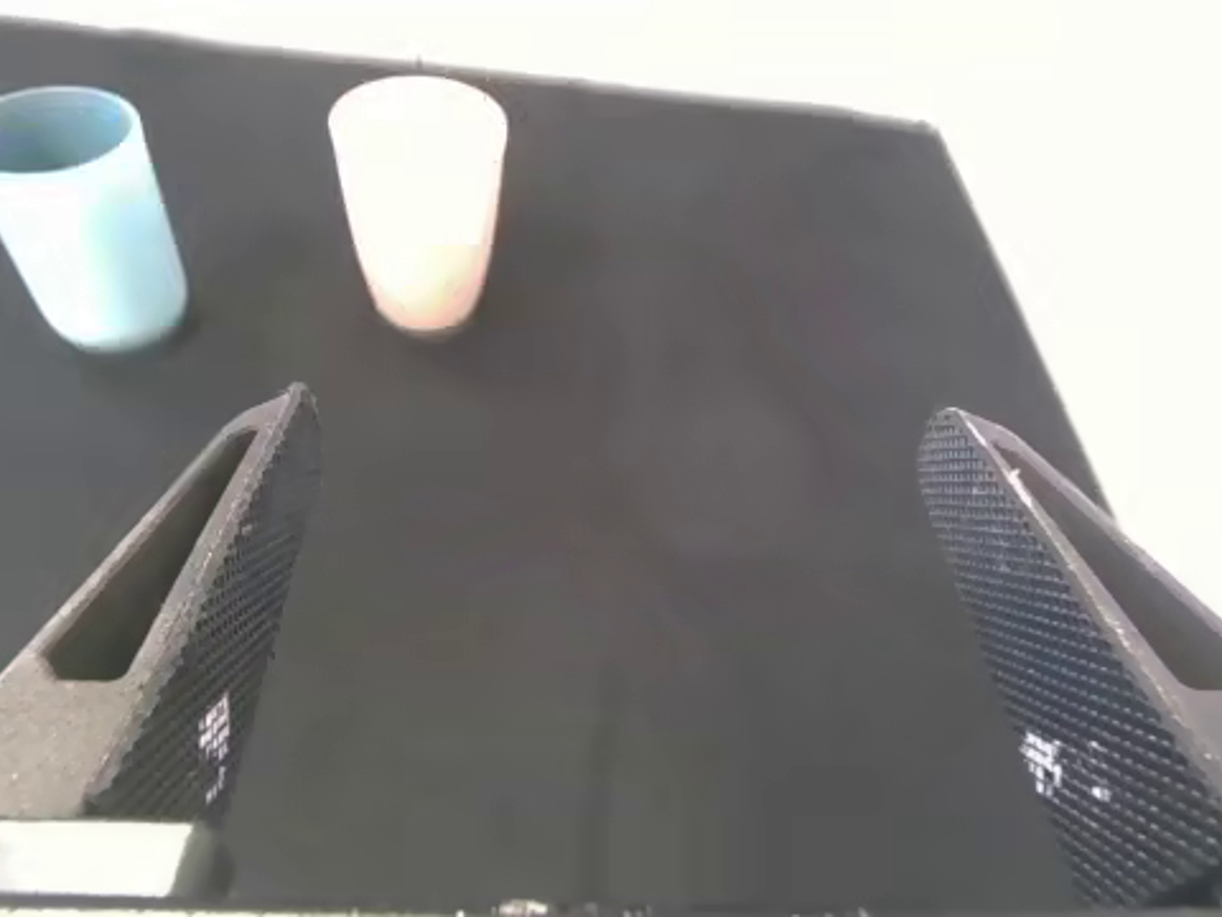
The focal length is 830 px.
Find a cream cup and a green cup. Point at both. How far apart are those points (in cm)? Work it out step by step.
Cream cup: pixel (421, 199), depth ≈ 36.2 cm
Green cup: pixel (72, 210), depth ≈ 34.1 cm
Offset in the image plane ≈ 14.2 cm
Depth offset = 36.2 − 34.1 = 2.1 cm
Distance = √(offset in the image plane² + depth offset²) = √(14.2² + 2.1²) = 14.4 cm
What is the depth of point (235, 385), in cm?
40.3
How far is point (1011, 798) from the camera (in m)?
0.312
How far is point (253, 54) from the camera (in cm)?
60.5
